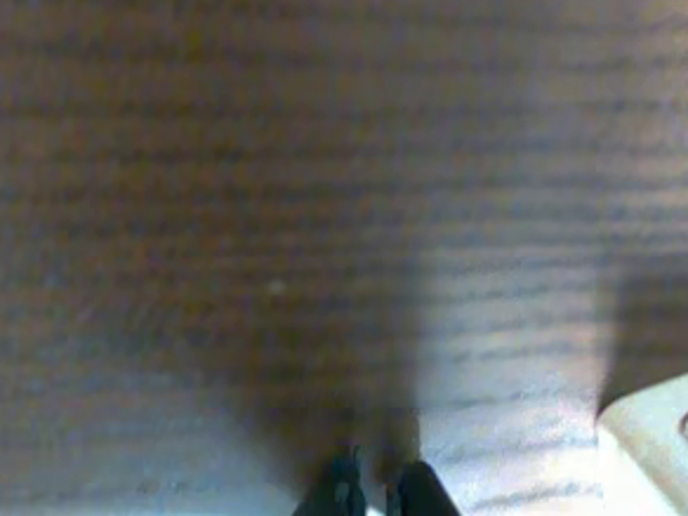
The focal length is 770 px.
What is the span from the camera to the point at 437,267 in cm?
8.8

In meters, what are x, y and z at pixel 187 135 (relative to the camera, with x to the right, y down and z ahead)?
(-0.016, -0.012, 0.076)

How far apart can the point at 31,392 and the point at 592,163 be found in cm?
6.7

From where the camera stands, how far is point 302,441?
0.093m

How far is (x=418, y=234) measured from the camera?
0.283ft

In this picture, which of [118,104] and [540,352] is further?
[540,352]

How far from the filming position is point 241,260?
3.26 inches

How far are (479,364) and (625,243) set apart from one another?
23 mm

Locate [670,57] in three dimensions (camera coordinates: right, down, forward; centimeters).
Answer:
(3.7, -2.3, 8.5)

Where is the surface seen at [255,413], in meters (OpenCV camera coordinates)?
(-0.010, 0.018, 0.090)

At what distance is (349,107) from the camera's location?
7.9 centimetres

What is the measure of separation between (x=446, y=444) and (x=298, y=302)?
0.095ft

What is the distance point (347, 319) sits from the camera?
0.289 feet

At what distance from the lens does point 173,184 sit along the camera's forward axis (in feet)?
0.256

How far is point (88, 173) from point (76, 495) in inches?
1.51

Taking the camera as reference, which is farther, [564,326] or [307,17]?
[564,326]

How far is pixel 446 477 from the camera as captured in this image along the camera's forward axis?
100 millimetres

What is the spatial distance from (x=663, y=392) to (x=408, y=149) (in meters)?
0.049

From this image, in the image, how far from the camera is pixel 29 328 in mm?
81

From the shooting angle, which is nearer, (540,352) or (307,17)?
(307,17)

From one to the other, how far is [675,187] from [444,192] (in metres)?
0.030
